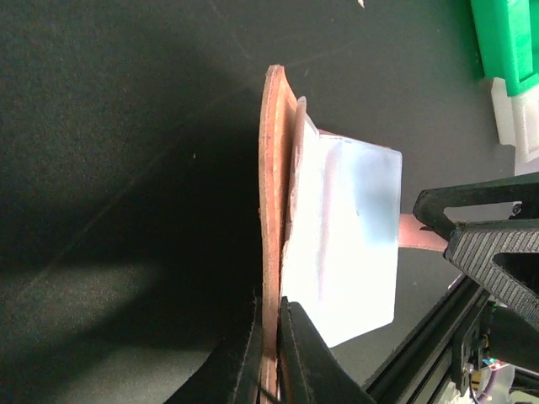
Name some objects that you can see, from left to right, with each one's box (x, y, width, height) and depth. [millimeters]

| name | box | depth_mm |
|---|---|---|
| green plastic bin | [472, 0, 67, 97] | 299 |
| white plastic container | [491, 78, 48, 84] | 371 |

